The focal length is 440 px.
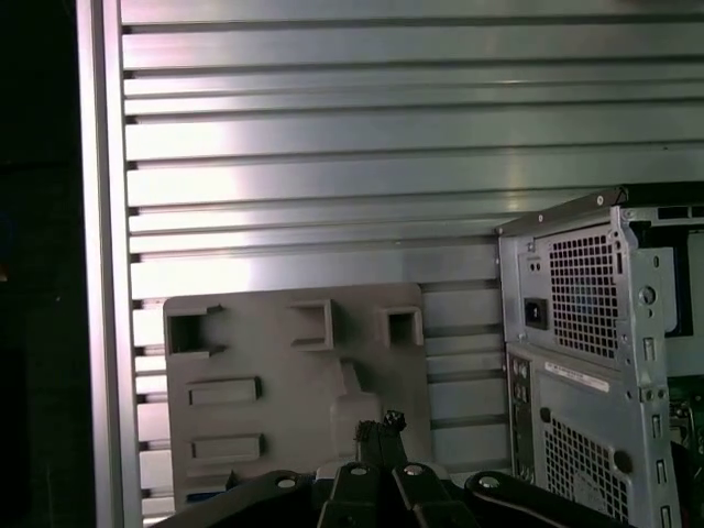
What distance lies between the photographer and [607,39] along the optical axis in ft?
1.29

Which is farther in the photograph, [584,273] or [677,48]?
[677,48]

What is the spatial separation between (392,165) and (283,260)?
0.12m

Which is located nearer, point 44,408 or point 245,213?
point 245,213

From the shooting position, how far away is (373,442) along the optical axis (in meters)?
0.14

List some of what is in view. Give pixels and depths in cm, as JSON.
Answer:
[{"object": "grey moulded fixture", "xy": [290, 381], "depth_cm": 36.4}]

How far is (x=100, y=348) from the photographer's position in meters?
0.36

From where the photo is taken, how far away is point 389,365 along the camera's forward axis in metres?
0.37

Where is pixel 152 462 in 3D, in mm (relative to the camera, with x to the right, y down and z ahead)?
(-167, 162, 364)

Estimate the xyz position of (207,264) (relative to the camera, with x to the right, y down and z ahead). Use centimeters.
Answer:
(-12.2, -0.5, 37.1)

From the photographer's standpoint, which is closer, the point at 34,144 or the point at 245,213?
the point at 245,213

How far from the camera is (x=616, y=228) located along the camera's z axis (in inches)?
8.76

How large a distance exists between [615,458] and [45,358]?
51.37 inches

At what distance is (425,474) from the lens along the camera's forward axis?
10.7 centimetres

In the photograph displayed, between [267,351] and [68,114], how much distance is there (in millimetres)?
1158

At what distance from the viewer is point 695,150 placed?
15.70 inches

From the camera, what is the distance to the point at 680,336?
0.22 m

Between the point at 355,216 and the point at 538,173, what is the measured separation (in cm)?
16.9
